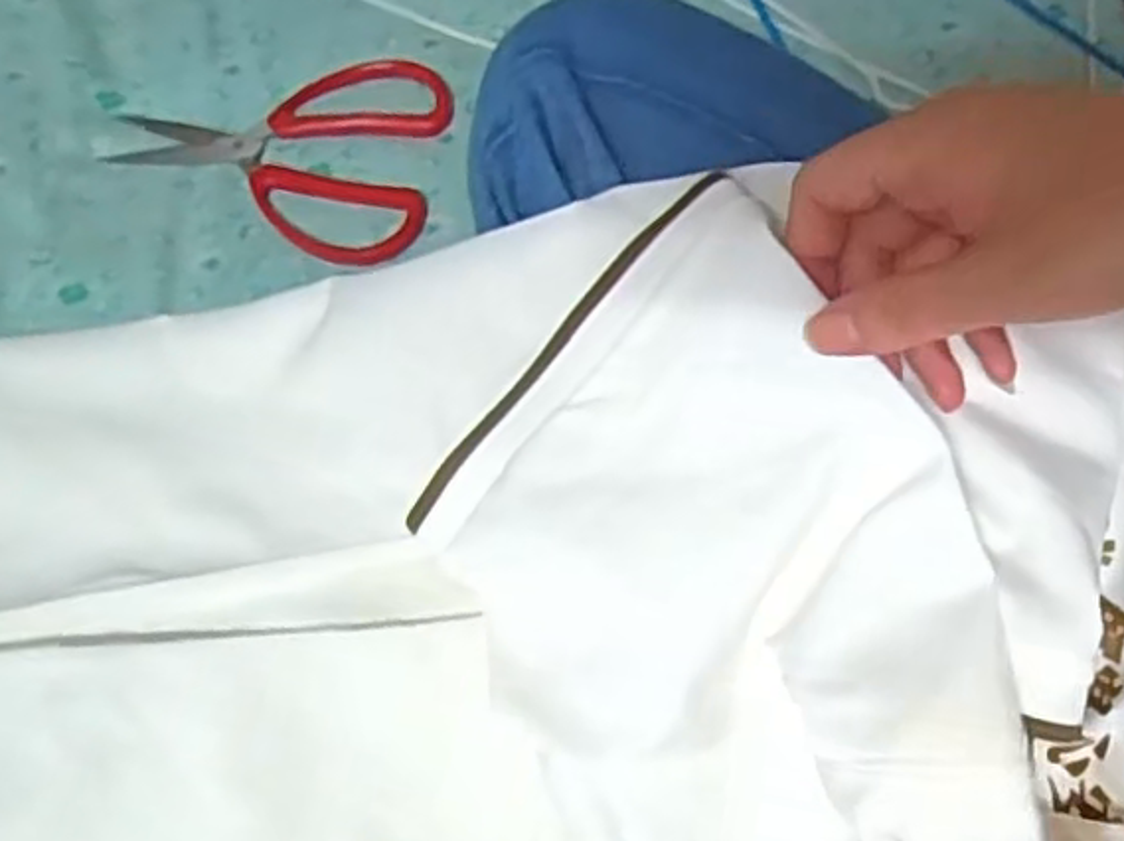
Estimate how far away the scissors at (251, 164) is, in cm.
53.6
